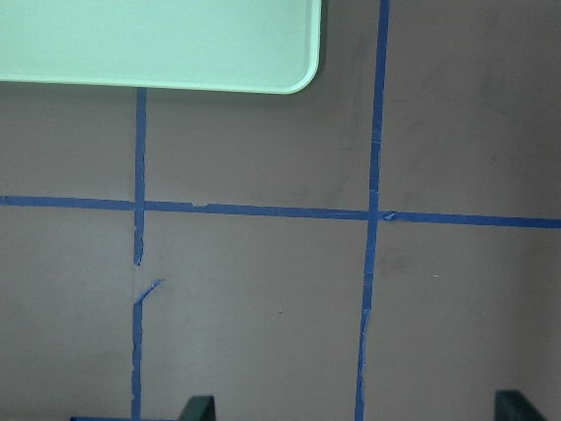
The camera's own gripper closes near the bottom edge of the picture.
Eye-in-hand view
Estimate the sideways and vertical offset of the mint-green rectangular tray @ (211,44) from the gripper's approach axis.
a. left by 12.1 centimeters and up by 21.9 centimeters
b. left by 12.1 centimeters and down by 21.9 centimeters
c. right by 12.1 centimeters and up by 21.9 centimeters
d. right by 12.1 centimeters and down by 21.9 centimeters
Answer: a.
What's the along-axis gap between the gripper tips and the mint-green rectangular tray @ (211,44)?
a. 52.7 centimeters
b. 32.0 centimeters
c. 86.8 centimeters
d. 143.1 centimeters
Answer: b.
